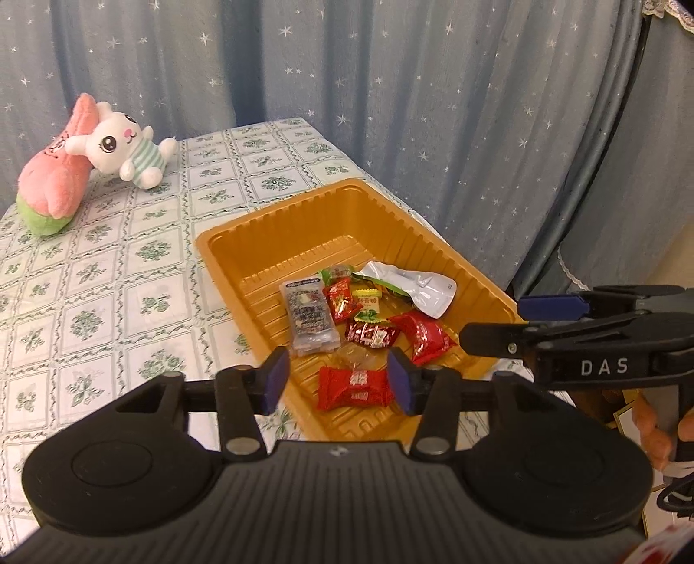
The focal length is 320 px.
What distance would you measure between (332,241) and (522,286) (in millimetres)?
1180

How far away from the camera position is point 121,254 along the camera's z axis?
1.221 ft

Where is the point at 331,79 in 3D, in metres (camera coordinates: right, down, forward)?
(-0.016, -0.485, 0.700)

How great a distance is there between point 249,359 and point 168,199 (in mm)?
321

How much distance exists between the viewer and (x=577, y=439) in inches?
2.00

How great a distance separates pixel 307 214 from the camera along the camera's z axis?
1.225 ft

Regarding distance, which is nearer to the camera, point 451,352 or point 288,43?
point 451,352

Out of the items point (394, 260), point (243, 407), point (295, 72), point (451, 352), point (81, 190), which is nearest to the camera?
point (243, 407)

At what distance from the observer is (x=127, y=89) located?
561 millimetres

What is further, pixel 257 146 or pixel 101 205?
pixel 257 146

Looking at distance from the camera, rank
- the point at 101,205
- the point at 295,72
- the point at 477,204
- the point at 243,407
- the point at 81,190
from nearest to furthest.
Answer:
the point at 243,407 → the point at 81,190 → the point at 101,205 → the point at 295,72 → the point at 477,204

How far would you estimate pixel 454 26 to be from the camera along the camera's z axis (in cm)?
56.2

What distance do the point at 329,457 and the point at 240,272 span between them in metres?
0.32

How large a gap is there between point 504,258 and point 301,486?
137.2 centimetres

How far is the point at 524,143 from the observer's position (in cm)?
89.5

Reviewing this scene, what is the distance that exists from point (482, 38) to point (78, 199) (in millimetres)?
957

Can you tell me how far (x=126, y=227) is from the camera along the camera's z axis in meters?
0.41

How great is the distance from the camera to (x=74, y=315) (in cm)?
30.3

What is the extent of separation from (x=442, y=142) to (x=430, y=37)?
0.30 meters

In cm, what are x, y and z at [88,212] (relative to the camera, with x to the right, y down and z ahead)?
(-44.1, -11.0, 43.9)

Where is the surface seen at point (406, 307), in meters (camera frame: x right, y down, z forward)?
(0.073, 0.035, 0.339)

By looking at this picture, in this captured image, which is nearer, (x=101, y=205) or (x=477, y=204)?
(x=101, y=205)

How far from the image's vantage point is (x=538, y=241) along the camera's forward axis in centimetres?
111.3
